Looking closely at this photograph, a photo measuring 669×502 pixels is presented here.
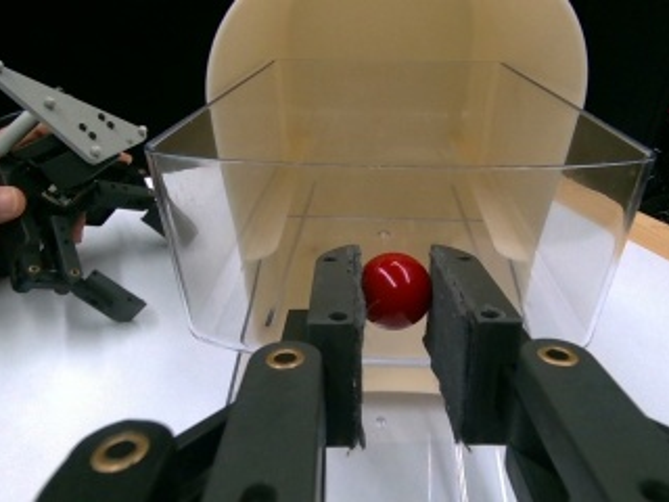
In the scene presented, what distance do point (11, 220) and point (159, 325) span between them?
108mm

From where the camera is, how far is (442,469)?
22.2cm

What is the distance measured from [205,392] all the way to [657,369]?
0.897ft

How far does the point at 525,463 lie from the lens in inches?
2.76

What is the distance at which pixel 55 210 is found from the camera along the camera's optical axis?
0.301m

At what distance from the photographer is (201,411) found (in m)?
0.255

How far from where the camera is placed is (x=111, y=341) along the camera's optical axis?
300mm

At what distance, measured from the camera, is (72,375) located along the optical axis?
0.278 m

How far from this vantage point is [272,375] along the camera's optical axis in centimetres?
6.5

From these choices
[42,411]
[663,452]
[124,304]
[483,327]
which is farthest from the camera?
[124,304]

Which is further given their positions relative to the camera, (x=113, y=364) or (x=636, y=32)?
(x=636, y=32)

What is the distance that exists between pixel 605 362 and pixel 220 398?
234mm

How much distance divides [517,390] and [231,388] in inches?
8.79

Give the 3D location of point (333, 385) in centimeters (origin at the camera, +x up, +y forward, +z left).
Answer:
(-2.2, 7.5, 0.0)

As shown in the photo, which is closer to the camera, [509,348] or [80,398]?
[509,348]

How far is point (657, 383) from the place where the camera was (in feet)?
0.850

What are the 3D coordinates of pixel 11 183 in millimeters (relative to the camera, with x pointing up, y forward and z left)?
(42, 287, 199)
